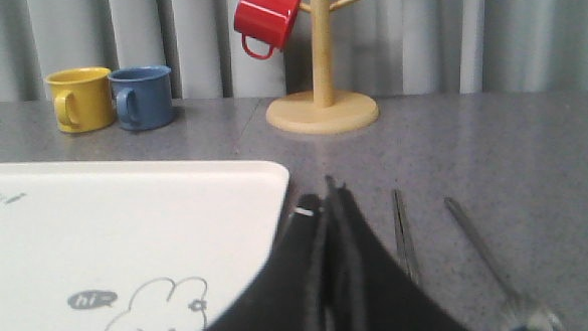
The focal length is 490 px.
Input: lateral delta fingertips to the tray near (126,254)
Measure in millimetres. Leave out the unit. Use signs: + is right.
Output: -146
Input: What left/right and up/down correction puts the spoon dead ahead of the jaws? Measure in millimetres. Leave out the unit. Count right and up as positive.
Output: (117, -155)
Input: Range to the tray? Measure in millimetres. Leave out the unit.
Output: 367
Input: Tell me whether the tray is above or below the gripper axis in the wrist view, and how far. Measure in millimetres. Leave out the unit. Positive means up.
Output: -168
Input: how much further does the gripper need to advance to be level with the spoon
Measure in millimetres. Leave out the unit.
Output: 127
